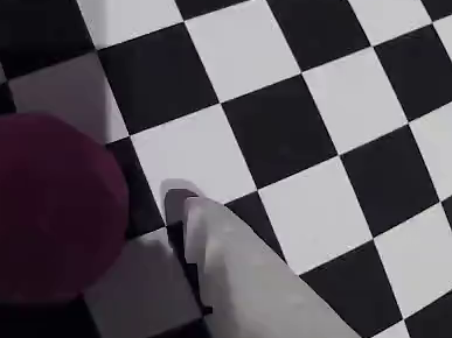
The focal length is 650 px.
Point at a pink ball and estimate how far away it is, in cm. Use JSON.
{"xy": [30, 197], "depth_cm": 9.9}
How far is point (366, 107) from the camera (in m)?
0.137
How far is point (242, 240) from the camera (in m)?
0.100
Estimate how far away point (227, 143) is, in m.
0.133
